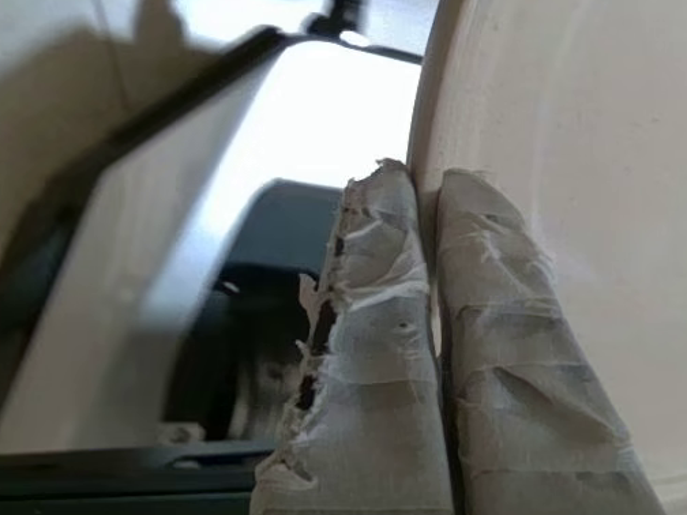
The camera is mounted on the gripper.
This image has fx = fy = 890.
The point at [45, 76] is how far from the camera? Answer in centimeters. 69.4 centimeters
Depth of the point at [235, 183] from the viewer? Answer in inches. 21.0 inches
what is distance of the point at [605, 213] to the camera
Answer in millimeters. 183 millimeters
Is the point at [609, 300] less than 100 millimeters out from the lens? no
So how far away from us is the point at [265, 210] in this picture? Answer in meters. 0.545 meters
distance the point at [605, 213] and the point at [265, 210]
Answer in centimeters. 37.7 centimeters
